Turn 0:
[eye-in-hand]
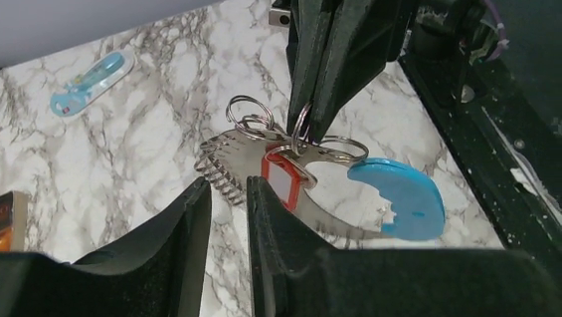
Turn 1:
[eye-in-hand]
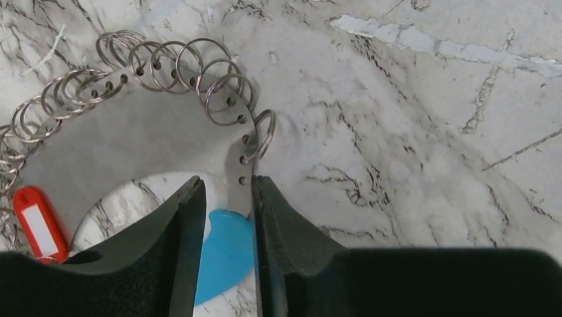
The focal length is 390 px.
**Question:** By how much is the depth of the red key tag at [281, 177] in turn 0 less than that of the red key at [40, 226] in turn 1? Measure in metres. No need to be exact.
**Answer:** 0.04

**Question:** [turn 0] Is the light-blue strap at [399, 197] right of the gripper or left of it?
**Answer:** right

